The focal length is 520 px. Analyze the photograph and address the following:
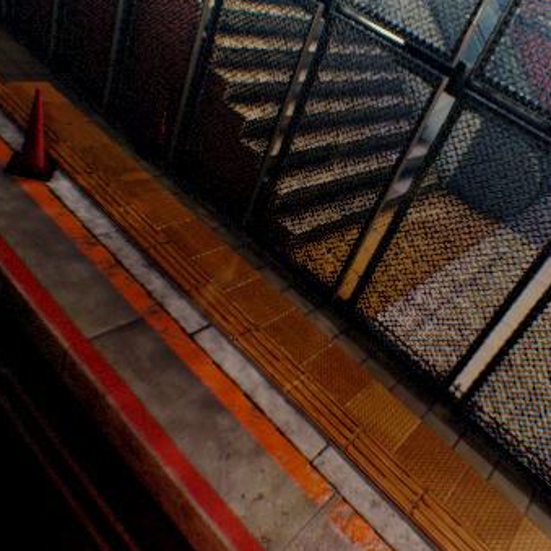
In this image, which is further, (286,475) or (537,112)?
(286,475)

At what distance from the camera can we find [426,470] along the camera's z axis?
4.08 metres

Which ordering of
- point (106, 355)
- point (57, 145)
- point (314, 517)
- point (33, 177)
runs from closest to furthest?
point (314, 517) < point (106, 355) < point (33, 177) < point (57, 145)

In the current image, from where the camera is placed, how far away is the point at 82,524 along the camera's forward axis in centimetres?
410

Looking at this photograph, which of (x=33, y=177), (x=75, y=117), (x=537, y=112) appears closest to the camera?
(x=537, y=112)

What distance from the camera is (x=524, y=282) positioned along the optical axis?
3705 mm

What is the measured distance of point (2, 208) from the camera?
15.9 ft

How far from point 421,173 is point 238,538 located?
9.30ft

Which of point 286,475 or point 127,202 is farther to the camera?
point 127,202

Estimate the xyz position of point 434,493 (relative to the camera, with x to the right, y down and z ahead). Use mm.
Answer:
(1206, 1613, 3947)

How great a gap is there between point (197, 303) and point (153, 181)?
1882 millimetres

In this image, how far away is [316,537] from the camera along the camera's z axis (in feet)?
11.4

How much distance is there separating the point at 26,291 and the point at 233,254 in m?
1.86

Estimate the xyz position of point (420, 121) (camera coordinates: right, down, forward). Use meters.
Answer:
(1.13, -1.21, 3.86)

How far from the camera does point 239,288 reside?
498 cm

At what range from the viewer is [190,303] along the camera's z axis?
4662mm

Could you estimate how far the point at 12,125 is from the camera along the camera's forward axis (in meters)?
5.82

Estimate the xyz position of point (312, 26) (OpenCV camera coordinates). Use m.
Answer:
(0.32, -2.10, 4.20)

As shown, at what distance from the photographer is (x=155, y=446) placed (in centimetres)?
362

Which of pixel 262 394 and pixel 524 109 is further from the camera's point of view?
pixel 262 394

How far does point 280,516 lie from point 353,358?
5.32 feet

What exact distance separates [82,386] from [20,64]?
4.99m

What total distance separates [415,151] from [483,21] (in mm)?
5200
